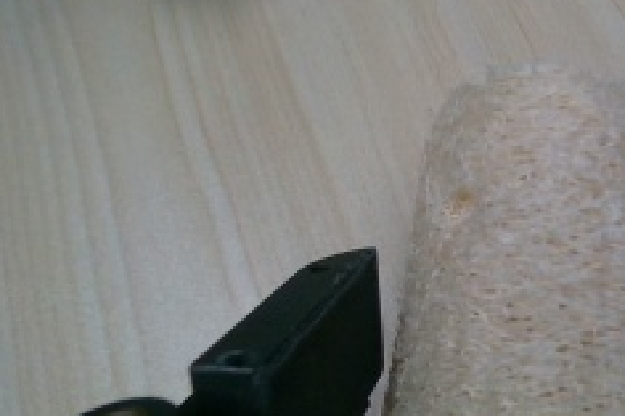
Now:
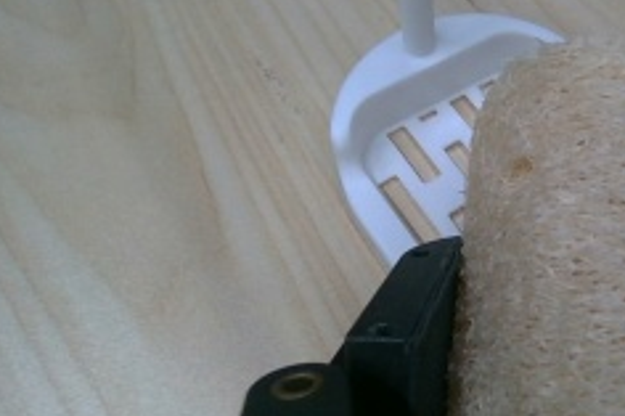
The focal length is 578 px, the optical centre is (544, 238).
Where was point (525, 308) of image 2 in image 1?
moved
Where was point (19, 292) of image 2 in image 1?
out of view
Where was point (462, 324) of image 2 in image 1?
on the gripper
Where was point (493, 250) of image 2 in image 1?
moved
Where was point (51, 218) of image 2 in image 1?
out of view
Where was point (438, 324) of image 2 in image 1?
on the gripper
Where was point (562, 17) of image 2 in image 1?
out of view
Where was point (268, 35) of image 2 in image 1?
out of view
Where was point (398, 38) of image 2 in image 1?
out of view
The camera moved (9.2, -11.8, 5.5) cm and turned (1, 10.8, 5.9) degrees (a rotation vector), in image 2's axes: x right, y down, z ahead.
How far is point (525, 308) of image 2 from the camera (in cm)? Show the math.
Same point in image 1: it moved, so can't triangulate
Depth by eye ≈ 7.7 cm
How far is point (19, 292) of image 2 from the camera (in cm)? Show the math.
Same point in image 1: out of view, so can't triangulate
Depth by eye ≈ 11.8 cm
